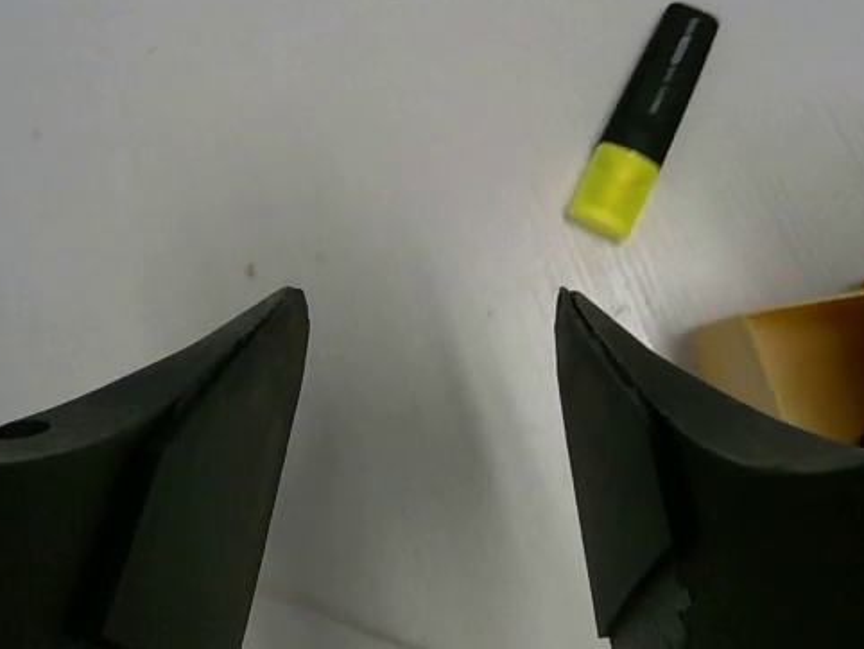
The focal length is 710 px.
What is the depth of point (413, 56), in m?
0.310
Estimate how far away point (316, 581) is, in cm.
26.7
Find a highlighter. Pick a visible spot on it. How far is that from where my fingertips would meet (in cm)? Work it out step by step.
Where the fingertips would meet: at (429, 307), depth ≈ 14.9 cm
Highlighter: at (621, 174), depth ≈ 27.7 cm
Forward = object depth - fingertip depth = 27.7 - 14.9 = 12.8 cm
Right of the fingertips ≈ 7.0 cm
Down from the fingertips ≈ -3.8 cm
Total distance = √(forward² + right² + down²) = √(12.8² + 7.0² + (-3.8)²) = 15.1 cm
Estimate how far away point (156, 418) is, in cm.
8.1
